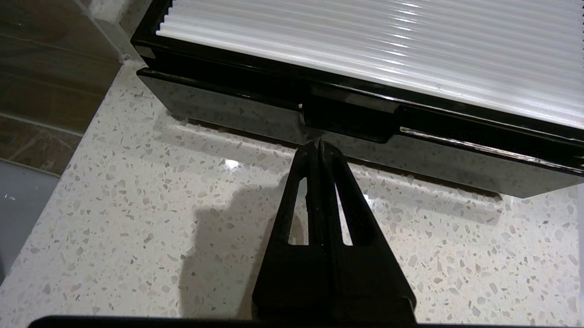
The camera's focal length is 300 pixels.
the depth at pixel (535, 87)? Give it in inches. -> Roughly 5.1 in.
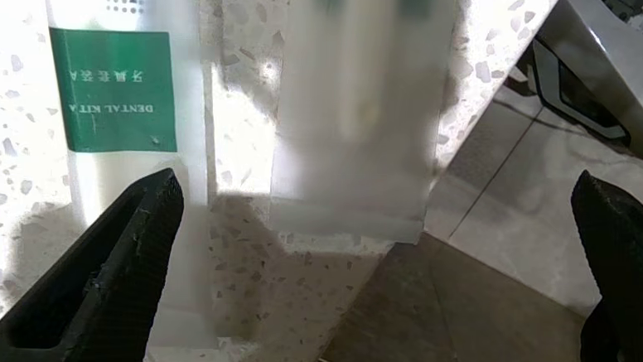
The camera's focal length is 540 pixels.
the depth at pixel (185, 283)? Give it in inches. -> Roughly 6.0 in.
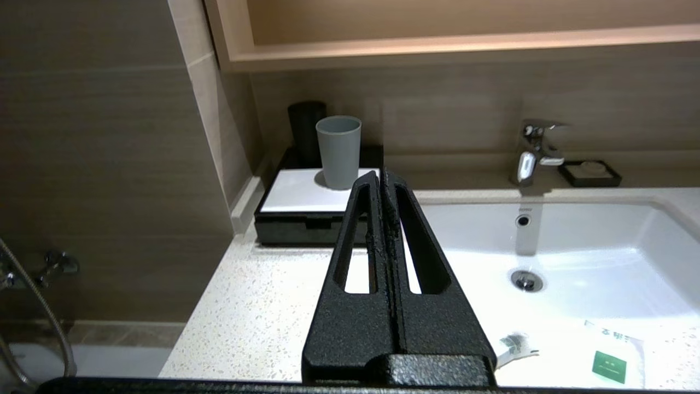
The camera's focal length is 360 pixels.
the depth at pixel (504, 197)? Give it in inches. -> Roughly 27.7 in.
